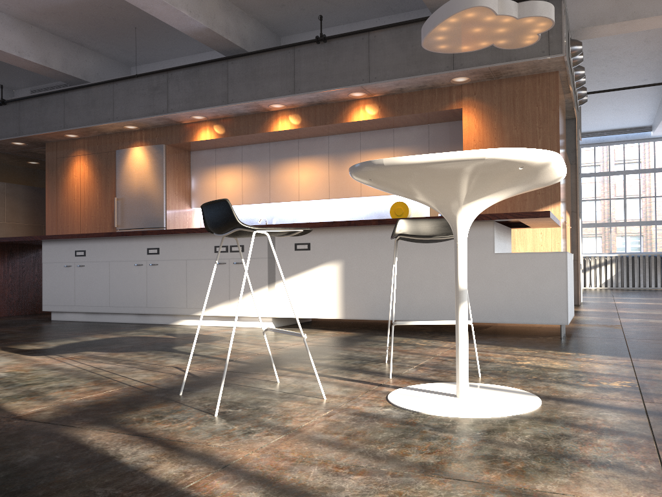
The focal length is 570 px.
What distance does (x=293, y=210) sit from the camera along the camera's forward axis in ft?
28.1

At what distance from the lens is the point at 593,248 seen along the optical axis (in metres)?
14.8

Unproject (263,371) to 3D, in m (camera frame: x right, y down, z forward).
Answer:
(-0.49, 0.59, 3.08)

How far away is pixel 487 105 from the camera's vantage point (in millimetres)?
6640

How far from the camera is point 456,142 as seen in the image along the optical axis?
24.1ft

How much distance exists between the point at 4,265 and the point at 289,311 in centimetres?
434

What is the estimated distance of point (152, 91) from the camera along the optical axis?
8028 mm

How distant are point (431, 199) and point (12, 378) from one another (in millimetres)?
2320

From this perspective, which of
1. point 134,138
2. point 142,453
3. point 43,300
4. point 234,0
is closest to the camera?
point 142,453

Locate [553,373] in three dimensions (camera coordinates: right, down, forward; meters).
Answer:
(1.01, 0.57, 2.93)

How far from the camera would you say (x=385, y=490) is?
55.1 inches

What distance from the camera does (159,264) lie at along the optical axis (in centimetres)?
586

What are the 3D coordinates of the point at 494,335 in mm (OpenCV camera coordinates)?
(1121, 598, 4598)

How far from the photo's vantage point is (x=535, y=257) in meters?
4.39

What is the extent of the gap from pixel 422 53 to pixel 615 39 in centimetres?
397

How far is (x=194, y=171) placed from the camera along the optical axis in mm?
9014

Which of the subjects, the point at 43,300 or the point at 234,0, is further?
the point at 234,0

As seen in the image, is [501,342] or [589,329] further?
[589,329]

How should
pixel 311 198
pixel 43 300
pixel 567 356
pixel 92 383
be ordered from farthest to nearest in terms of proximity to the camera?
pixel 311 198
pixel 43 300
pixel 567 356
pixel 92 383

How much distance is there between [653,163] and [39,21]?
13374 mm

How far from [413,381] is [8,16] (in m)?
7.88

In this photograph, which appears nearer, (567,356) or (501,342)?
(567,356)

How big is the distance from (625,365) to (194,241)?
161 inches
